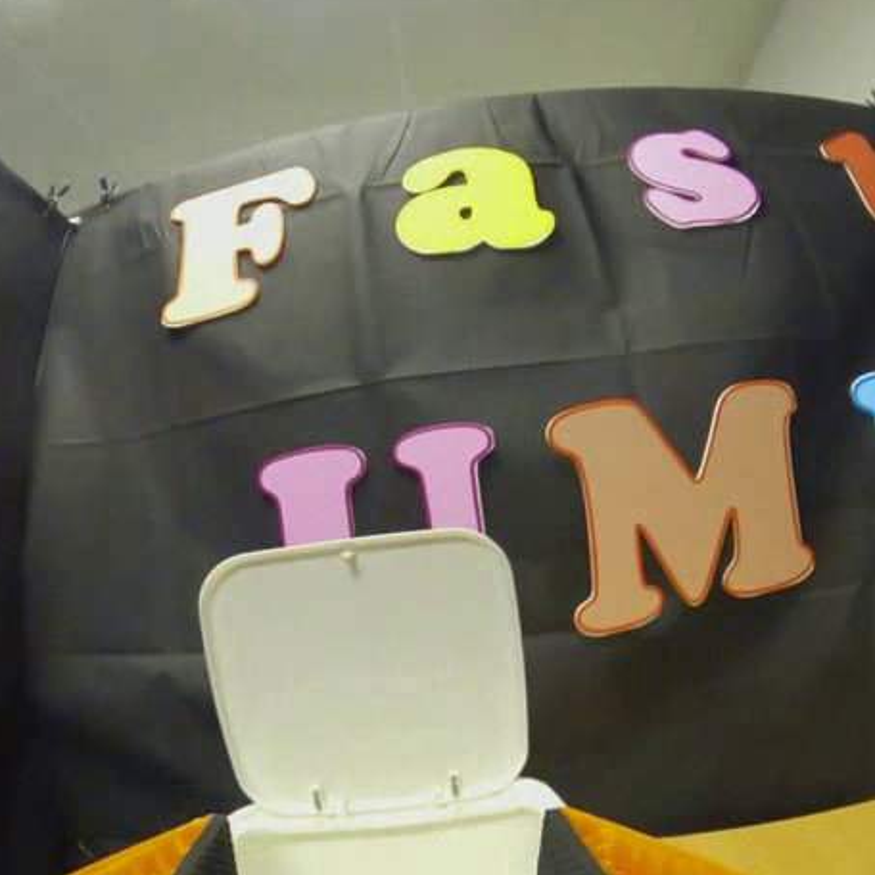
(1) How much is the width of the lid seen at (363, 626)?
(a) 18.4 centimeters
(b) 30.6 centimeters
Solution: (a) 18.4 centimeters
